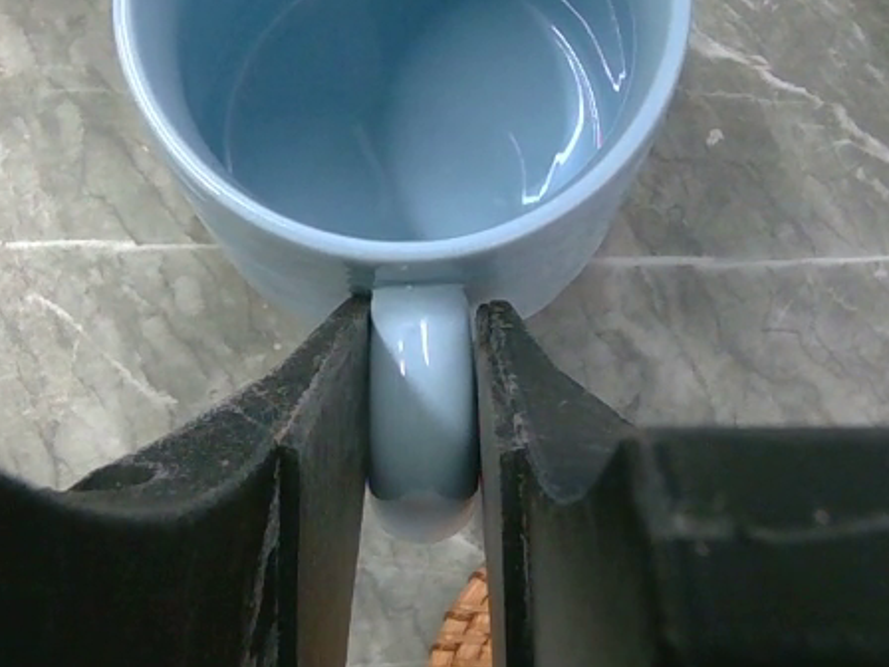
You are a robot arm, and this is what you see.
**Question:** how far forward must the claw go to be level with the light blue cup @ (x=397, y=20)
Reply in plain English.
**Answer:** The forward distance from the fingertips along the approach axis to the light blue cup @ (x=397, y=20) is 0.075 meters.

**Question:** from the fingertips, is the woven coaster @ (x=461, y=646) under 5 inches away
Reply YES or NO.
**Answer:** YES

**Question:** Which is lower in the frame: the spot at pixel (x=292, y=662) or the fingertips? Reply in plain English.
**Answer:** In the frame, the spot at pixel (x=292, y=662) appears lower than the fingertips.

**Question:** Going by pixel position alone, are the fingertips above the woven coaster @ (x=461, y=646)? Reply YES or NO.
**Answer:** YES.

